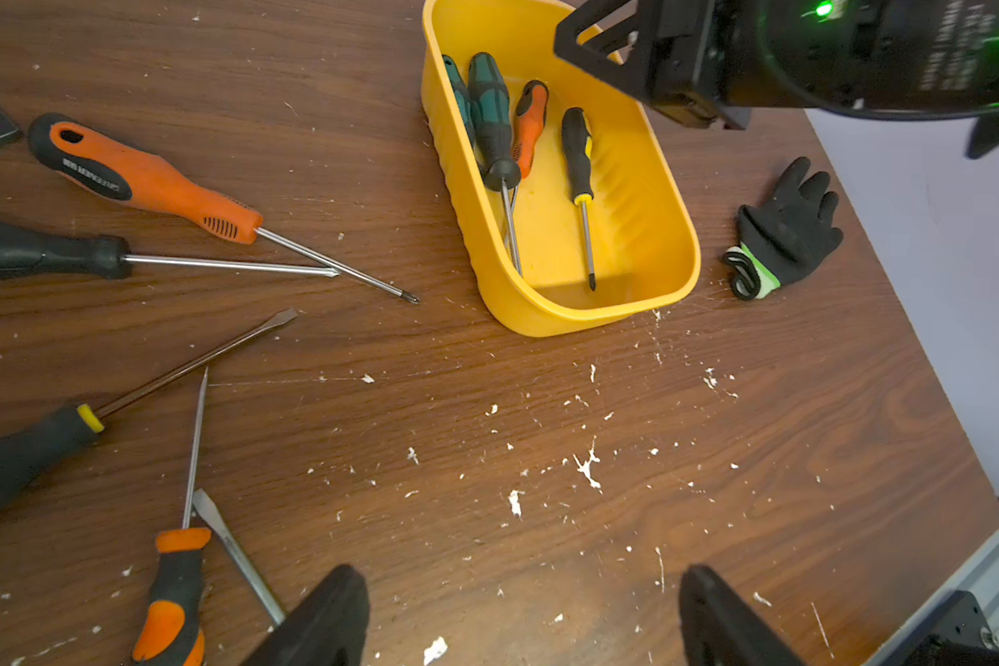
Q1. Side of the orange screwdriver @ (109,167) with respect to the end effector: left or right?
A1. left

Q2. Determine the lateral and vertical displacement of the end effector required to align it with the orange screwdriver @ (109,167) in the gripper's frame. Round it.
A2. 20 cm left, 6 cm up

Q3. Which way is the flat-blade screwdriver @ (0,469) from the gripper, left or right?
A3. left

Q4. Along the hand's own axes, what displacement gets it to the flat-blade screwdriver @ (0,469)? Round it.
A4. 21 cm left, 4 cm down, 7 cm forward

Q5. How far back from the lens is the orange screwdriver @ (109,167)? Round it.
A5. around 22 cm

